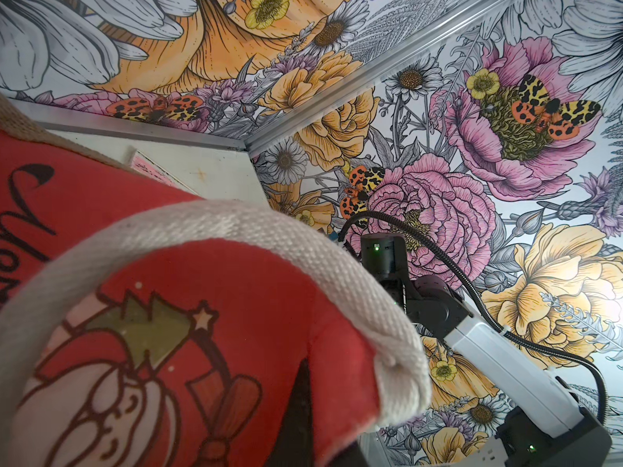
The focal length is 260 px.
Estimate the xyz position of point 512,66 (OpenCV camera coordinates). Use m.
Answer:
(0.431, -0.335, 0.540)

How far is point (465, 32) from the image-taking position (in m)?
0.551

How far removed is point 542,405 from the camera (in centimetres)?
35.9

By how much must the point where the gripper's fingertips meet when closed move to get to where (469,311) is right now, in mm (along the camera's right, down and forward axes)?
(222, 56, 275)

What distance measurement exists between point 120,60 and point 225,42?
0.122m

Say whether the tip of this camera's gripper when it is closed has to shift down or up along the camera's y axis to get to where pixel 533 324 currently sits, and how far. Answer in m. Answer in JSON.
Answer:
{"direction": "down", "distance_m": 0.161}

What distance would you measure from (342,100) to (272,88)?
21.4 centimetres

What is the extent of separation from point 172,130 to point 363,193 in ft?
1.477

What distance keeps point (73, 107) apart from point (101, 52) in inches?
4.05

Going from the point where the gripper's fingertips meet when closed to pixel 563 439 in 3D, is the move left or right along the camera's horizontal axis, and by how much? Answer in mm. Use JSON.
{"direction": "right", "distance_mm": 332}

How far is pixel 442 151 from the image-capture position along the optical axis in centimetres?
61.6

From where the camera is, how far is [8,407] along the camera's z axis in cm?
7.0

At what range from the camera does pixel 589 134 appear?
52.6 cm

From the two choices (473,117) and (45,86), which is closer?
(45,86)

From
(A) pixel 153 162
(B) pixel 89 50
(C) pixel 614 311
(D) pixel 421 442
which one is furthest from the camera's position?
(D) pixel 421 442

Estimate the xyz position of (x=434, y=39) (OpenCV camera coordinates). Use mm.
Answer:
(273, -402, 562)

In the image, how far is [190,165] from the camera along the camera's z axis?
0.467 meters

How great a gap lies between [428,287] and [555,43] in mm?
560

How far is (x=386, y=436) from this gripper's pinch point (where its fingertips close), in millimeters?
941

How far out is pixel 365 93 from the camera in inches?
25.02

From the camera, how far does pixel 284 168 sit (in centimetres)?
73.7

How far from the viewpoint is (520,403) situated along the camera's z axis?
14.58 inches

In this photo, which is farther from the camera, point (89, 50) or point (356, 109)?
point (356, 109)

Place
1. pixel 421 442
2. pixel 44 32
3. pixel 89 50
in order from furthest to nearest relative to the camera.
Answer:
pixel 421 442 > pixel 89 50 > pixel 44 32

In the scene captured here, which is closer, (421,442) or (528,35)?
(528,35)

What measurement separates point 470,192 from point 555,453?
18.03 inches

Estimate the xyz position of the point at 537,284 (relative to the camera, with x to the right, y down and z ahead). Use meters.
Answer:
(0.540, 0.113, 0.613)
